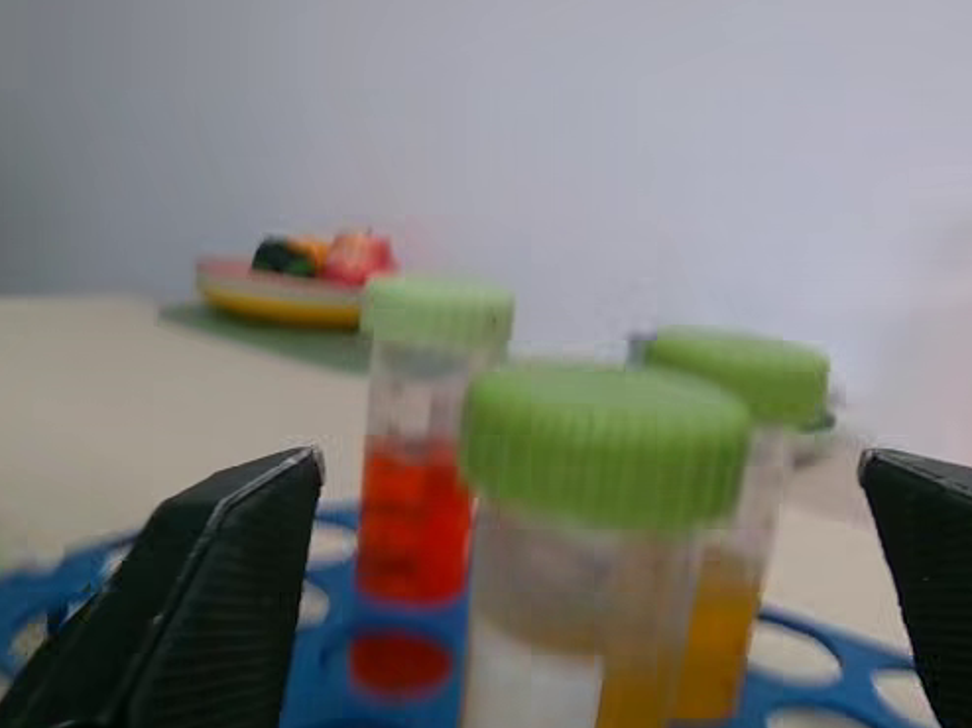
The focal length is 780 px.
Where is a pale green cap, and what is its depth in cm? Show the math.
Location: (595, 445)
Endpoints: (463, 435), (741, 458)
Apparent span = sqrt((741 - 463)^2 + (458 - 435)^2) = 279 px
True span: about 3.1 cm
Distance from the camera = focal length * true span / apparent span = 780 * 3.1 / 279 = 8.7 cm
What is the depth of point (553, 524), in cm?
8.5
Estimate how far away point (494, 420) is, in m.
0.087
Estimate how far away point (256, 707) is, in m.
0.074
